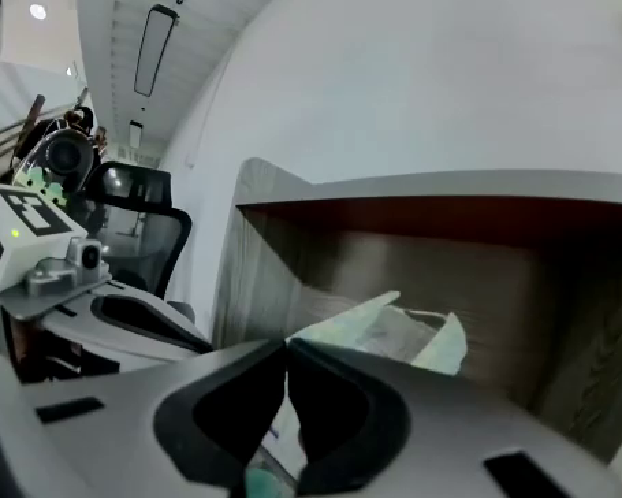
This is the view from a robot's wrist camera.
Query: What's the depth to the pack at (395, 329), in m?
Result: 0.209 m
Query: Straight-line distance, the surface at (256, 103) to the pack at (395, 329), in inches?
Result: 27.4 in
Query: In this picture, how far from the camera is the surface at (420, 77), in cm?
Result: 21.9 cm
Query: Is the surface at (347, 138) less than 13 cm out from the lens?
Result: nope
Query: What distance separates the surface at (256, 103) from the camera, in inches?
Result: 21.7 in
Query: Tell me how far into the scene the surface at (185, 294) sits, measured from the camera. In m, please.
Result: 0.706 m
